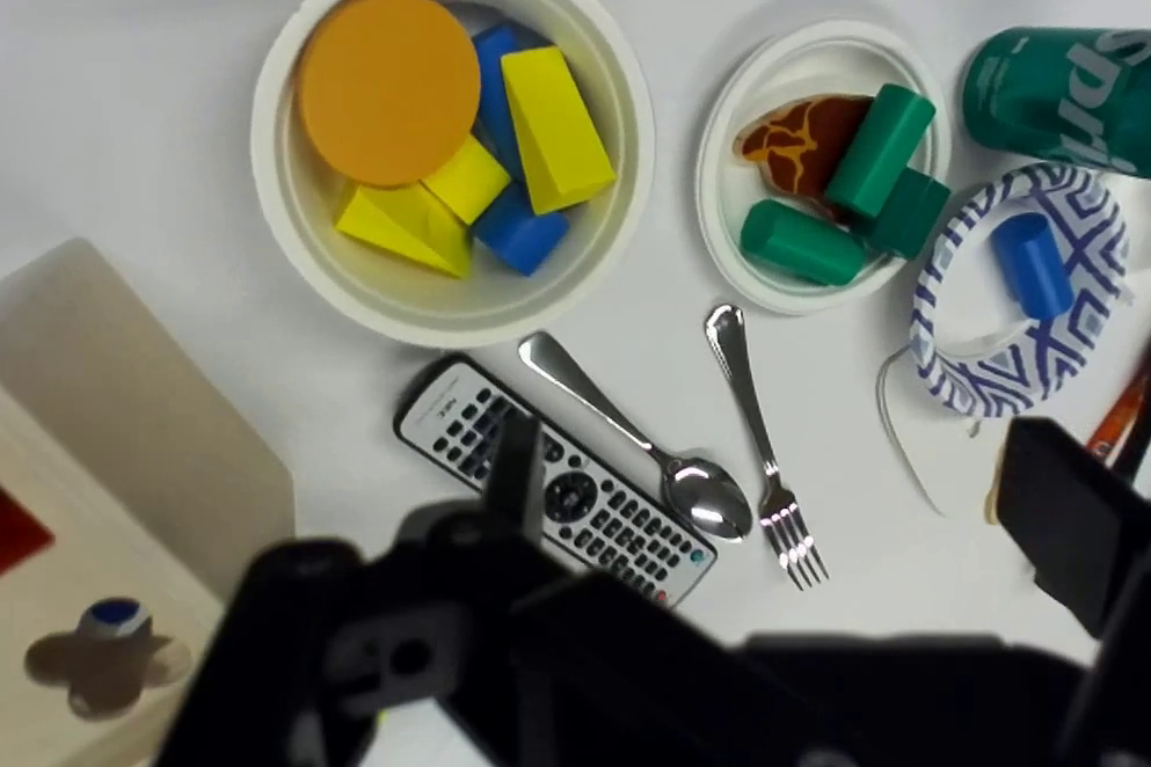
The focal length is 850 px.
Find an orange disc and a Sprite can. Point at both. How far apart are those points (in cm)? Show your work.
Orange disc: pixel (388, 67), depth ≈ 31.1 cm
Sprite can: pixel (1109, 99), depth ≈ 38.0 cm
Difference across the image ≈ 30.4 cm
Depth difference = 38.0 - 31.1 = 6.9 cm
Total distance = √(difference across the image² + depth difference²) = √(30.4² + 6.9²) = 31.2 cm
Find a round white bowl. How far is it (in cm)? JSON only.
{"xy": [435, 311], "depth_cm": 35.5}
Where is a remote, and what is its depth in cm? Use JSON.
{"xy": [605, 525], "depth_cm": 45.6}
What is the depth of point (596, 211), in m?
0.365
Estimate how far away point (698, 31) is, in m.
0.406
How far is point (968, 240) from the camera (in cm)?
50.4
